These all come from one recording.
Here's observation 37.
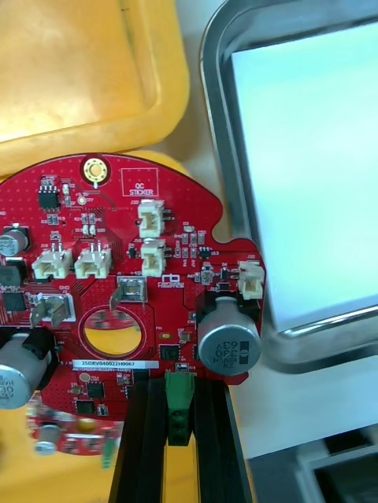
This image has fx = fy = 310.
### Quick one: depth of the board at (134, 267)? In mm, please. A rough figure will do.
93

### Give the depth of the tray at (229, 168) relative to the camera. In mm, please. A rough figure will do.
193

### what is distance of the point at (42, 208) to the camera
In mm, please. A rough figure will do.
88

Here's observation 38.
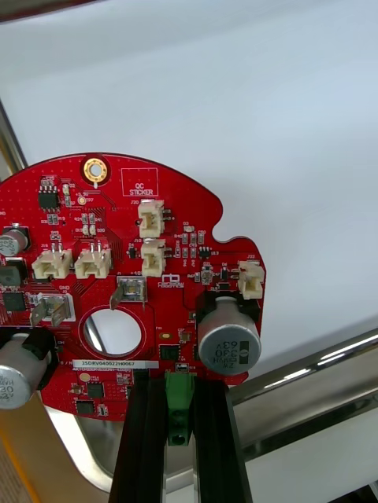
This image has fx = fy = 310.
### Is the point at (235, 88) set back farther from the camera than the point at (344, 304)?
nope

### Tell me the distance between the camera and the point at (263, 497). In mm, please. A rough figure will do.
212

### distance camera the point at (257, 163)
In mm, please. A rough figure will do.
161

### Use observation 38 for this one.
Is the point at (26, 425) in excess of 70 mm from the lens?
yep

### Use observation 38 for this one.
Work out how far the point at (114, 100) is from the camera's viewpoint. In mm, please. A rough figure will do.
142

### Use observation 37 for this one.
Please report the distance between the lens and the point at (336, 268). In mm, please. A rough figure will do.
247

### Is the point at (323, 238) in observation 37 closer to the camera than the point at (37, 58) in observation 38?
nope

